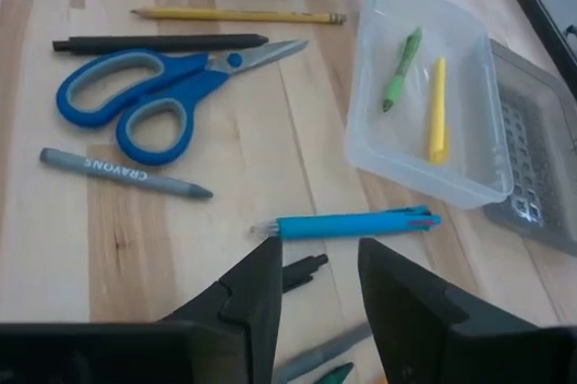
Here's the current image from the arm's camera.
Prompt: For someone facing the lens head-on, which arm, right or left, would have to reach across their body to touch the grey crayon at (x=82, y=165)?
A: right
B: left
Response: B

Prompt: If the gripper drifted off the grey crayon and ended up over the blue pen at (x=401, y=219), which way did it drift, left or right?
A: right
B: left
Response: A

Prompt: If the blue pen at (x=401, y=219) must leave the photo by the nearest side, which way does it travel, left or right?
A: left
B: right
Response: B

